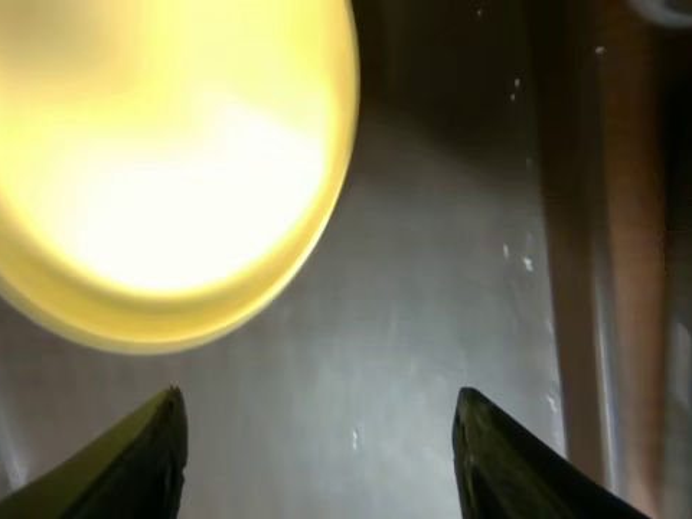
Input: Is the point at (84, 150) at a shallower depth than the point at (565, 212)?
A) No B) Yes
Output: A
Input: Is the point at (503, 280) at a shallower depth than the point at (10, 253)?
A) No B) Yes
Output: B
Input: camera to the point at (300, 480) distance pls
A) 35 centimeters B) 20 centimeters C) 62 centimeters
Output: B
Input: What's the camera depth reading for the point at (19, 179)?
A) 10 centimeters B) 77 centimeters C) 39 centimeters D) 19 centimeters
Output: D
